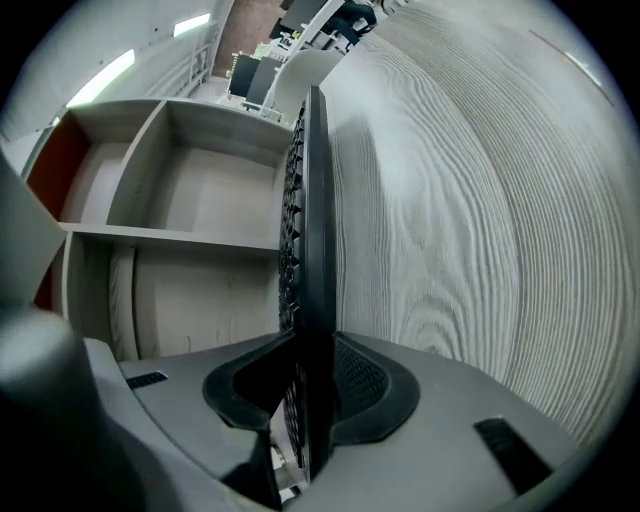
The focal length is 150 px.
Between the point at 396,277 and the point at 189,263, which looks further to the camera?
the point at 189,263

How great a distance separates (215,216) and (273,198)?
0.447 ft

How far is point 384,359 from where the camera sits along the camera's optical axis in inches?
2.44

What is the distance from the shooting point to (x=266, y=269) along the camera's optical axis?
316 mm

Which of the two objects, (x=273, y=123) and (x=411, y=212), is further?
(x=273, y=123)

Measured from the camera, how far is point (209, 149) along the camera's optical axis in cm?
27.3

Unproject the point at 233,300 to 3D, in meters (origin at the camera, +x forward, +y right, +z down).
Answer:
(0.283, -0.181, 0.094)

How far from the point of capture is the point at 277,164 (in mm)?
343

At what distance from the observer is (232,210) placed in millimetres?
303

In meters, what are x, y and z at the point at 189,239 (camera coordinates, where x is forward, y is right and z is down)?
(0.163, -0.173, -0.021)

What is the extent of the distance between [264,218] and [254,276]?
5.38 inches

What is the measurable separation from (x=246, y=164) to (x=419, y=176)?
39.7 centimetres

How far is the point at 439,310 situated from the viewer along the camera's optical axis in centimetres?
6.4

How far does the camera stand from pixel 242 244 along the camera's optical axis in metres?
0.203

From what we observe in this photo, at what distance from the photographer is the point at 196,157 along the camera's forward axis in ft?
0.856

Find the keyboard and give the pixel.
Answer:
(307, 199)

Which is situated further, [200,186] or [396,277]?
[200,186]

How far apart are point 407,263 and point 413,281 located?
1.1 centimetres
